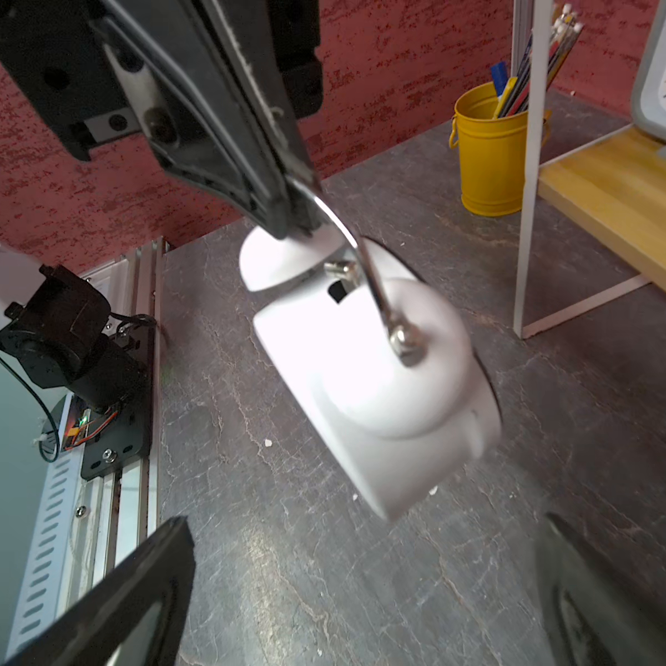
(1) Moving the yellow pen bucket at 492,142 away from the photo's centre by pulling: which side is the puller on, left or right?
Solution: right
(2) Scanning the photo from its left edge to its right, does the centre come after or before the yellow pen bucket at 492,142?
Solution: before
